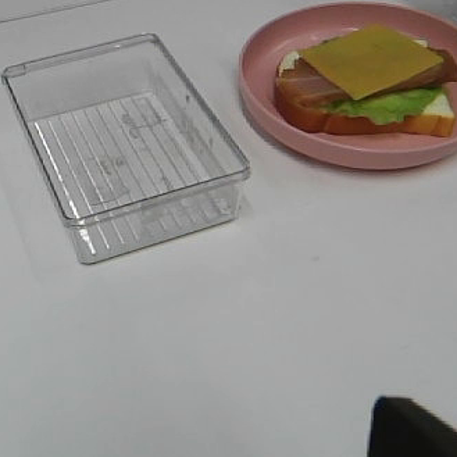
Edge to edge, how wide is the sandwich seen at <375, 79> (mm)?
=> roughly 143 millimetres
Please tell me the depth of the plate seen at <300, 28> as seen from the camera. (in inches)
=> roughly 24.8 inches
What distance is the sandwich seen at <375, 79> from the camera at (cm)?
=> roughly 54.0 centimetres
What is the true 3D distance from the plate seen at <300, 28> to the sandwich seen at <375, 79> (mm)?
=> roughly 123 millimetres
